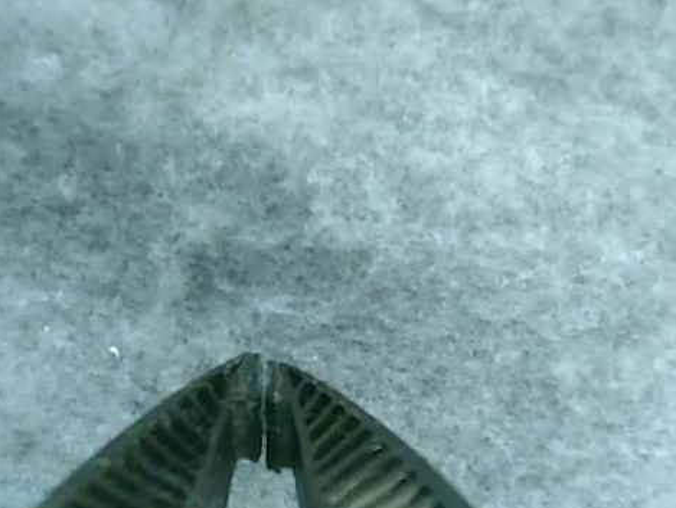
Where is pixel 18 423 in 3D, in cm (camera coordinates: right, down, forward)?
(-5.8, 3.1, 11.7)

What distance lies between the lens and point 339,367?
0.422ft

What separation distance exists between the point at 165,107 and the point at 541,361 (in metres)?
0.09

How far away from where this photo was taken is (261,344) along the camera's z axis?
0.12m

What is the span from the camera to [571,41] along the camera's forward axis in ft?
0.46

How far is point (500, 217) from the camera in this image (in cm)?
13.5

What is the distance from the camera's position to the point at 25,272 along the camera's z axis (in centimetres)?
11.8

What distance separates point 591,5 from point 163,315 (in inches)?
4.39

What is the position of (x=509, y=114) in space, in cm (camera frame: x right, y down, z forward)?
(3.6, -2.9, 13.7)

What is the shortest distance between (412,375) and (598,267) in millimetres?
46

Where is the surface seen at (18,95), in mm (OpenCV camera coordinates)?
(-59, -29, 118)

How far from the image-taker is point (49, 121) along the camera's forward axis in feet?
0.39

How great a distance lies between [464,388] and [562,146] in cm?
5.5

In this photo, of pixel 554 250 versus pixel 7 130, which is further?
pixel 554 250

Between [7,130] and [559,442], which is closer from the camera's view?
[7,130]

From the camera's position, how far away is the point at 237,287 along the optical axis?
0.12 metres

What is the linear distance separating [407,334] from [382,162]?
0.04 meters

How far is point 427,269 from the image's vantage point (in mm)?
131

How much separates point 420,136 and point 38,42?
75 mm

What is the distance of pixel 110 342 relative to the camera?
0.394ft
